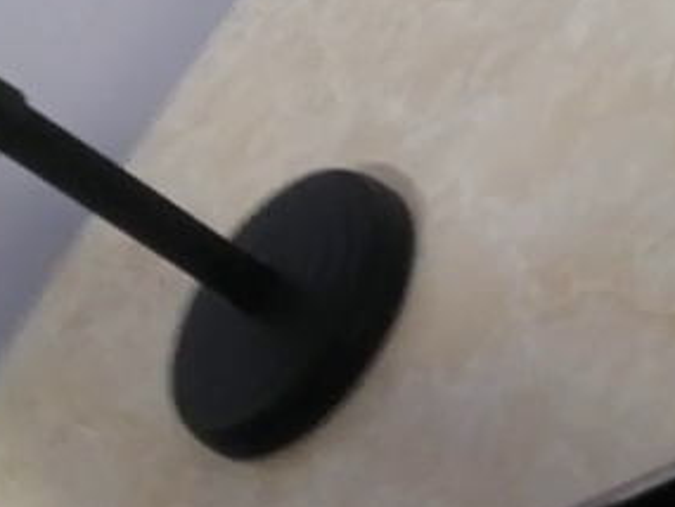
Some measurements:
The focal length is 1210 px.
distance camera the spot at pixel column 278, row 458 40.0 cm
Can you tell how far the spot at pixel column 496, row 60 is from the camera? 43.1 cm
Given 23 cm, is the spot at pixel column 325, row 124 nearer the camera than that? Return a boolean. false
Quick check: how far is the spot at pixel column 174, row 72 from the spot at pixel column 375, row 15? 20.4 cm
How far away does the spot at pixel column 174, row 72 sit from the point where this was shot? 69.3 cm
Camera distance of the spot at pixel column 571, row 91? 38.6 cm
